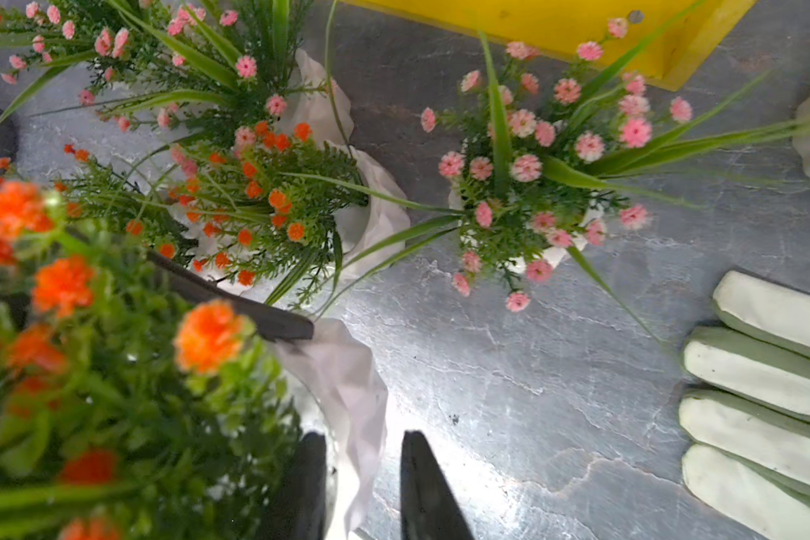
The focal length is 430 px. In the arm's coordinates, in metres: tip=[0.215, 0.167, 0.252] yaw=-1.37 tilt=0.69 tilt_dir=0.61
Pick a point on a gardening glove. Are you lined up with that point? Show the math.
Gardening glove: pixel (797, 366)
Going straight down, the gripper lands at: (463, 342)
Gap right in the image ≈ 0.191 m
Gap up in the image ≈ -0.005 m
Image right, in the arm's axes = (cos(yaw), sin(yaw)) = (cos(-1.37), sin(-1.37)) = (0.199, -0.980)
Image up, in the arm's axes = (-sin(yaw), cos(yaw)) = (0.980, 0.199)
Move = gap right × image right + gap up × image up = 0.191 × (0.199, -0.980) + (-0.005) × (0.980, 0.199) = (0.033, -0.188) m
Goal = tip + move = (0.215, 0.167) + (0.033, -0.188) = (0.248, -0.021) m
Distance to move = √(0.033² + (-0.188)²) = 0.191 m
Lined up (within 0.02 m)? 0.191 ≥ 0.02, so no
